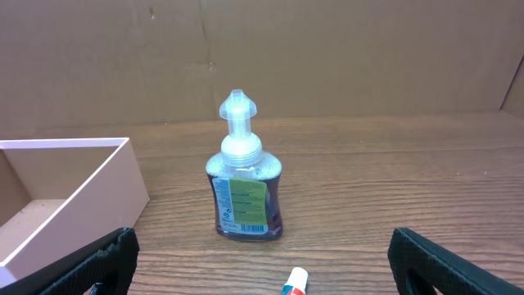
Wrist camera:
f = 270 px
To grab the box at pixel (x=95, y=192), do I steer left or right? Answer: left
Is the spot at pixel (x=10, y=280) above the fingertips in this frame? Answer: no
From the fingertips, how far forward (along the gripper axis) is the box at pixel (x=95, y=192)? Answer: 151 millimeters
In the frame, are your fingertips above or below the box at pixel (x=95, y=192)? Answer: below
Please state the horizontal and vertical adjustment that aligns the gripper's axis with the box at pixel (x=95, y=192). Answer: 167 millimeters to the left, then 82 millimeters down
